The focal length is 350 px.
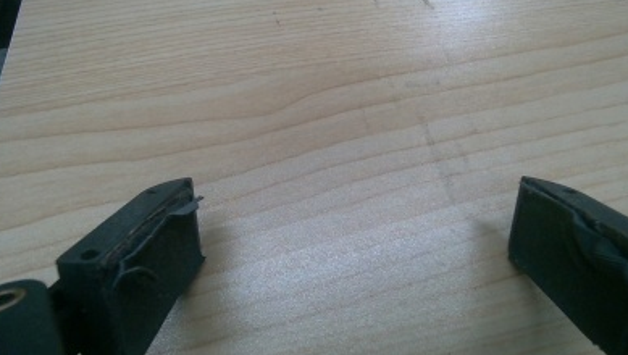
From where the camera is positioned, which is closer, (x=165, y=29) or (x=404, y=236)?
(x=404, y=236)

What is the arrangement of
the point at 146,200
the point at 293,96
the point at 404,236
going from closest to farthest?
the point at 146,200 → the point at 404,236 → the point at 293,96

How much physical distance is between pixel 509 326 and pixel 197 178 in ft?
0.323

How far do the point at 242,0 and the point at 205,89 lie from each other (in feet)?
0.164

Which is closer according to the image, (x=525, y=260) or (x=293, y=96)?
(x=525, y=260)

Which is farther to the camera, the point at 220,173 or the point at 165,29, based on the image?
the point at 165,29

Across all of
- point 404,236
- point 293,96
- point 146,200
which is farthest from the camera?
point 293,96

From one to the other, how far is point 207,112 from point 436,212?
0.274 ft

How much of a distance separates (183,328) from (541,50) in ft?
0.516

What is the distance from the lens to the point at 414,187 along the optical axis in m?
0.109

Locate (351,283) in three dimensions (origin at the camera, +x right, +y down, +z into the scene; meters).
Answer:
(0.010, 0.029, 0.097)

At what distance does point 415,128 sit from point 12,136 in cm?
13.8

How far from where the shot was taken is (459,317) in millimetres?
92

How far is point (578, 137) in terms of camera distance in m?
0.116

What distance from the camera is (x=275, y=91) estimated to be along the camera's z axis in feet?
0.416

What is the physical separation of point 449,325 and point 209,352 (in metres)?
0.063

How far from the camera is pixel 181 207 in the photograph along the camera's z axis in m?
0.081

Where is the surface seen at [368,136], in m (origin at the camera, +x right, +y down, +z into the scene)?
(0.019, -0.014, 0.118)

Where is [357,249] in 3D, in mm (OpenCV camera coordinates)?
(13, 21, 101)

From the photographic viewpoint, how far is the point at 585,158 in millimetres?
112

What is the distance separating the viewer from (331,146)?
11.6cm

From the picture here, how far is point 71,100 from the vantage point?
0.416 ft

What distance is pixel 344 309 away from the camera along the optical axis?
0.094 m
